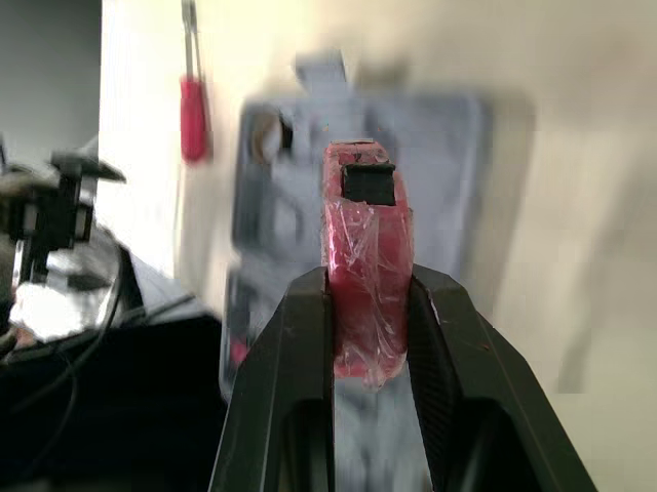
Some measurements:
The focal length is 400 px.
From where the picture was taken, the pink tape measure is about 3 in away.
